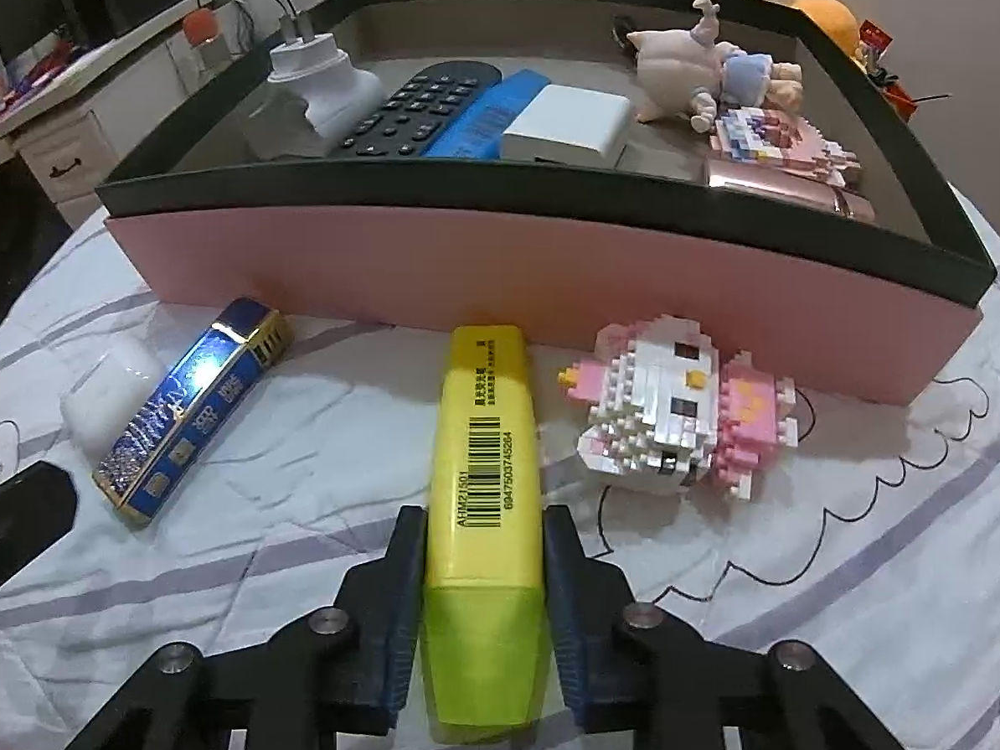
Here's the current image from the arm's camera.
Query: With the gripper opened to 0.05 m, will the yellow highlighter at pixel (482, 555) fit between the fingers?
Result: yep
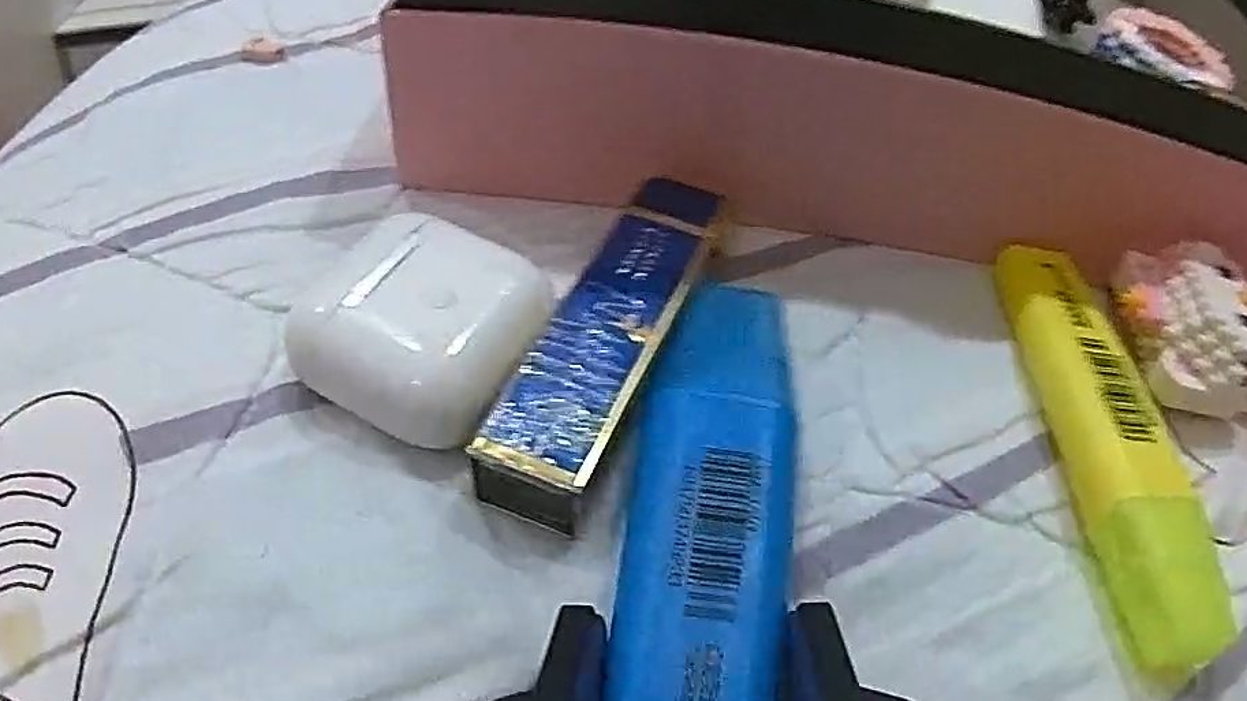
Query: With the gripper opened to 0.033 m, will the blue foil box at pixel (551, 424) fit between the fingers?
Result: yep
